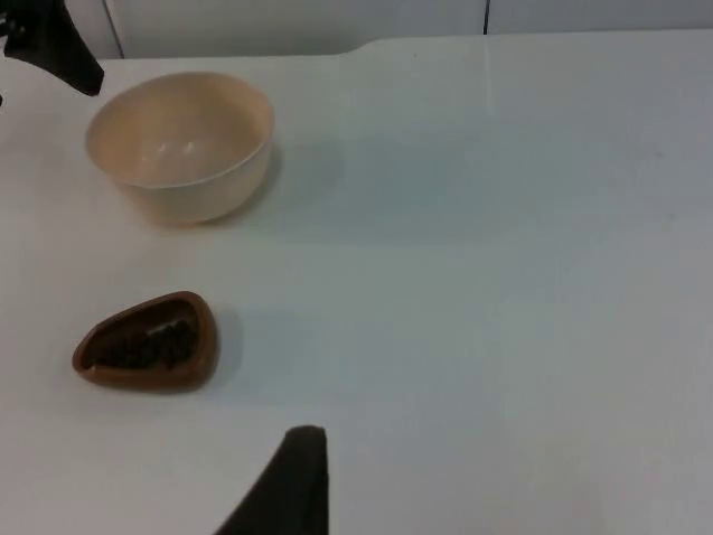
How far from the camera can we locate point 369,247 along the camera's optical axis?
1.764 feet

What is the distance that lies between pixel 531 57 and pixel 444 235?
26.8cm

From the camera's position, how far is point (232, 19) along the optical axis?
28.92 inches

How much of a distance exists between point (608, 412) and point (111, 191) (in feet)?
1.43

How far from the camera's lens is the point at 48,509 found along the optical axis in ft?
1.34

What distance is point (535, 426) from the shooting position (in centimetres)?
42.5

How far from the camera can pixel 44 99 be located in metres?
0.70

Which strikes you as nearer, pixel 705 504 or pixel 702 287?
pixel 705 504

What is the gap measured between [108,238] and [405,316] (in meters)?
0.26

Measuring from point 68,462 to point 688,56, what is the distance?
25.98 inches

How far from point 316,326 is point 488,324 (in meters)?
0.12

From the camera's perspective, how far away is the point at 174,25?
743 millimetres

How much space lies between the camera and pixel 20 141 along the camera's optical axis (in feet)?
2.15

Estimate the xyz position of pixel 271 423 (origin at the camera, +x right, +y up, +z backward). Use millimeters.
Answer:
(-55, -101, -438)

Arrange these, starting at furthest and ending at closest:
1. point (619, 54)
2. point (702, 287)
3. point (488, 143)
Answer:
1. point (619, 54)
2. point (488, 143)
3. point (702, 287)

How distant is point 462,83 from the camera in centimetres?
68.0

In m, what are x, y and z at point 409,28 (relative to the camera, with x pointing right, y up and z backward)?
(0.056, 0.253, -0.736)

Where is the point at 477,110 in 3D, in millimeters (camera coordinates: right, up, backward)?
(114, 148, -650)

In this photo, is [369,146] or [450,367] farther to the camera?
[369,146]

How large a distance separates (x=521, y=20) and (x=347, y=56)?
18.6 centimetres

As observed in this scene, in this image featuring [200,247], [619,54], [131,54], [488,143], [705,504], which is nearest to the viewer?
[705,504]

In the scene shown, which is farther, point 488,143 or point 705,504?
point 488,143

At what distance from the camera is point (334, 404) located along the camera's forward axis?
445mm
